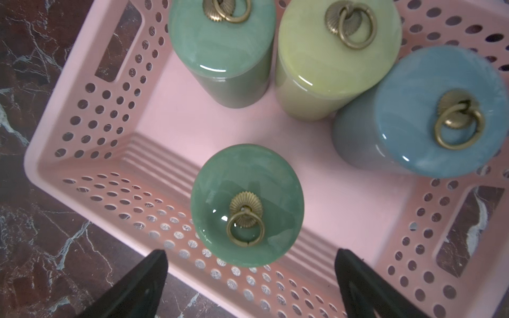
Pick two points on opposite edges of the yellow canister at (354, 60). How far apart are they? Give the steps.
True size: about 7.6 cm
Edge pixels: (277, 60), (396, 60)
Apparent size = 396 - 277 = 119 px
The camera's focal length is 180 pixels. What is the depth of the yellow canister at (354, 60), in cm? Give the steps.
Depth = focal length * true size / apparent size = 180 * 7.6 / 119 = 11.5 cm
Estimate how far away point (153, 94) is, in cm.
22.0
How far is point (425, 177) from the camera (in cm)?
18.3
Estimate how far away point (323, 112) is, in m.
0.16
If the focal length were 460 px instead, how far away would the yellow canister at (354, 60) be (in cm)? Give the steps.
Depth = focal length * true size / apparent size = 460 * 7.6 / 119 = 29.4 cm
